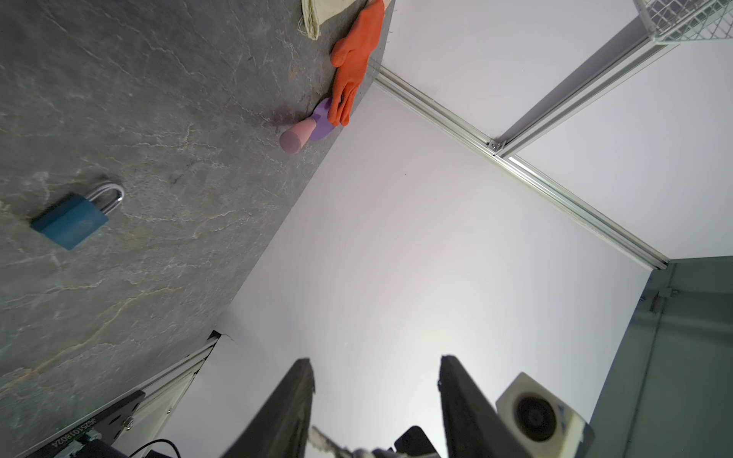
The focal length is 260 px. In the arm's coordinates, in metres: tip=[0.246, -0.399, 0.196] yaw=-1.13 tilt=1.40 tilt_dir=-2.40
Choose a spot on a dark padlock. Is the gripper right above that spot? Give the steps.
Dark padlock: at (75, 218)
Spot straight below the gripper: left of the picture
Gap right in the picture ~ -0.041 m (measured in the arm's xy plane; from this camera angle, the point appears right of the landing spot)
Gap up in the picture ~ -0.059 m
Picture right, in the arm's axes = (cos(yaw), sin(yaw)) = (cos(-1.13), sin(-1.13)) = (0.427, -0.904)
Picture up, in the arm's axes = (-sin(yaw), cos(yaw)) = (0.904, 0.427)
Move = gap right * picture right + gap up * picture up = -0.041 * (0.427, -0.904) + (-0.059) * (0.904, 0.427) = (-0.071, 0.012) m
Target = tip + move = (0.246, -0.399) + (-0.071, 0.012) = (0.175, -0.387) m
Length of the move = sqrt((-0.071)**2 + 0.012**2) = 0.072 m
Lined up (within 0.02 m)? 0.072 >= 0.02, so no
